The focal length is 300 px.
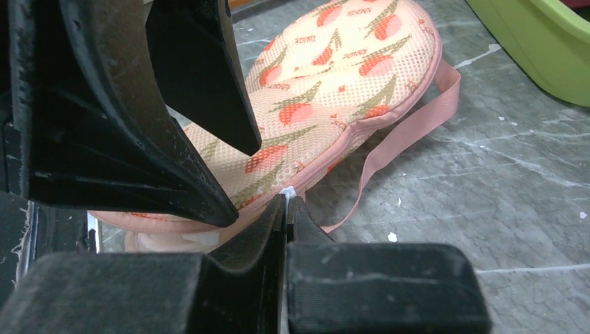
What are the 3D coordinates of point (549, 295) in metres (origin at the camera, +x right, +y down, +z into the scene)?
(0.158, 0.082, 0.188)

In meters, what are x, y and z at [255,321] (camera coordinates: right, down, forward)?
(-0.009, 0.032, 0.061)

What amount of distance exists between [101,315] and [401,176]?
241 millimetres

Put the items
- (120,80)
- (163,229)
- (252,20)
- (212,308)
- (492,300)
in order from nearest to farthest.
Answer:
(212,308) → (120,80) → (163,229) → (492,300) → (252,20)

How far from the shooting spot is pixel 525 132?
24.8cm

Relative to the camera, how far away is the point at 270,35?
0.372 metres

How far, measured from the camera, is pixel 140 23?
70 millimetres

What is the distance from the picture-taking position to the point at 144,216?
167 millimetres

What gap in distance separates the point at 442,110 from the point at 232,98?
0.568ft

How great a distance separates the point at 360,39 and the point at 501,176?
156 millimetres

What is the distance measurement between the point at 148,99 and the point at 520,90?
0.309 meters

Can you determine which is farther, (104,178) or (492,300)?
(492,300)

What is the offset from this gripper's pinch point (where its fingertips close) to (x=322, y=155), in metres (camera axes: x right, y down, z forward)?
(0.018, -0.024, 0.025)

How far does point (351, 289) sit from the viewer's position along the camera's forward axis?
0.101ft

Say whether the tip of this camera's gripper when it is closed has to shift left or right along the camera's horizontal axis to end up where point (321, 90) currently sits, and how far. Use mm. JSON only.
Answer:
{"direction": "right", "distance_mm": 21}

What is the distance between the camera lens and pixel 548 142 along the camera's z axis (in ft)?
0.787

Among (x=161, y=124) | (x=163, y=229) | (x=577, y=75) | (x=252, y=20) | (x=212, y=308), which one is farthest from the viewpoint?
(x=252, y=20)

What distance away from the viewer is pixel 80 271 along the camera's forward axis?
0.032 metres

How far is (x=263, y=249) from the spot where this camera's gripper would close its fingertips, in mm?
70

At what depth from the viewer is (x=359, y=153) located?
0.862ft

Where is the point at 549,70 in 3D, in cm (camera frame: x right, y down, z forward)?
(20.0, -7.6, 23.9)

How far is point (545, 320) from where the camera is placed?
0.183 metres

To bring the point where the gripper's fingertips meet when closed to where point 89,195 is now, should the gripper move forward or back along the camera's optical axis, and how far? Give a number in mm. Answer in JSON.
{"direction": "back", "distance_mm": 37}

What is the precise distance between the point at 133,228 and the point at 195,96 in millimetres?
84

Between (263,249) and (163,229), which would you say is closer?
(263,249)

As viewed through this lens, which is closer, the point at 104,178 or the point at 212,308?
the point at 212,308

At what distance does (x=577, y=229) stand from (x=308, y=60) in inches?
9.18
